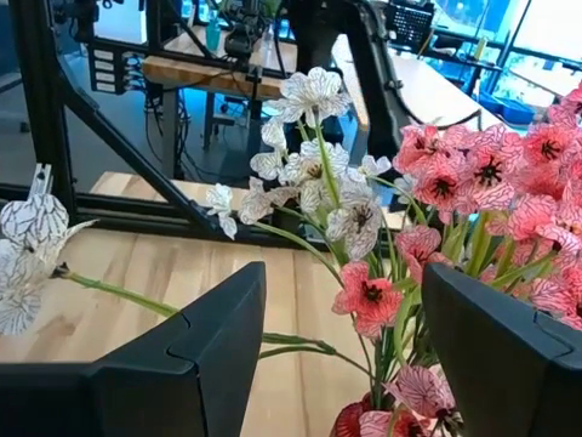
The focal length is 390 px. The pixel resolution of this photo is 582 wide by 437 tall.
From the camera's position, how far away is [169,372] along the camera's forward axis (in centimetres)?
5.2

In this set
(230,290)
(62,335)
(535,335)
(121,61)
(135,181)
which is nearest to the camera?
(535,335)

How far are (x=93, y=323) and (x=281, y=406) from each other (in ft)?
0.833

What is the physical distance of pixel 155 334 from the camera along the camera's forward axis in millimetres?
66

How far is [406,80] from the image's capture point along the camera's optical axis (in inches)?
82.17

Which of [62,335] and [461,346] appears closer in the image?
[461,346]

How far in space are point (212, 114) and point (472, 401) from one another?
287.7 cm

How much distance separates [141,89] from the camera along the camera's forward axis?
1.661 meters

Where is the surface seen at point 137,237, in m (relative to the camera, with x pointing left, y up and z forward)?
(0.247, -0.030, 0.654)

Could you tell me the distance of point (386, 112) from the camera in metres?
0.474

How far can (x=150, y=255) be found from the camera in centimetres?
62.3

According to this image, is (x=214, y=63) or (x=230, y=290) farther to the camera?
(x=214, y=63)

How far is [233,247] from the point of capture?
0.673 metres

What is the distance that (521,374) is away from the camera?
6.3 cm

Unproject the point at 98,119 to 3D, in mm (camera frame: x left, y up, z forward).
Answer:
(264, 137, 558)

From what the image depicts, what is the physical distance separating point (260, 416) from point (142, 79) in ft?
5.080

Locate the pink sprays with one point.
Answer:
(513,182)

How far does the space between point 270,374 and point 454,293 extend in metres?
0.435
